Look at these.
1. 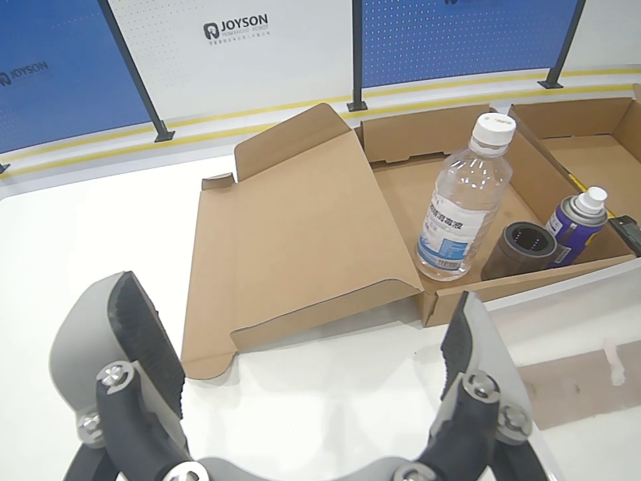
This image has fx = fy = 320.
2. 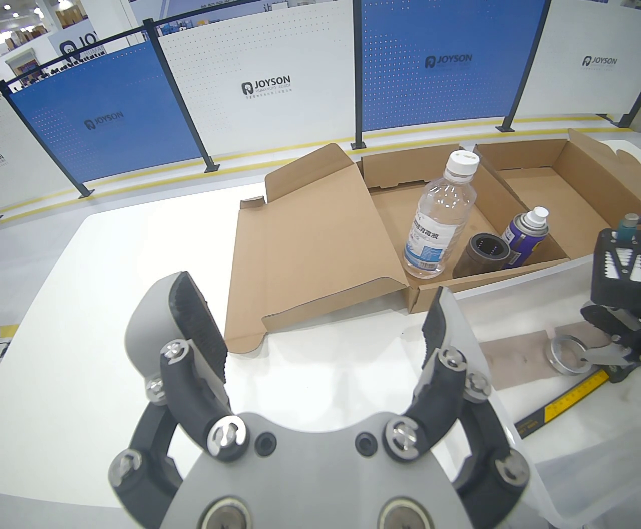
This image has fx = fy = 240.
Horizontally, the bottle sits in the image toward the right.
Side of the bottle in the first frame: right.
